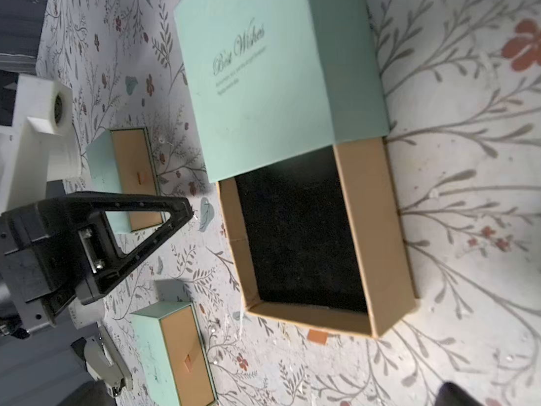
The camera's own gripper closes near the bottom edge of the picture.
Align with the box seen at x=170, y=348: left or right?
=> Left.
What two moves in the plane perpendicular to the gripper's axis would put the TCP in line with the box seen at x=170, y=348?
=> 94 millimeters left, 147 millimeters down.
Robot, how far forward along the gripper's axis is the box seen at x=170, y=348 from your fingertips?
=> About 153 millimeters.
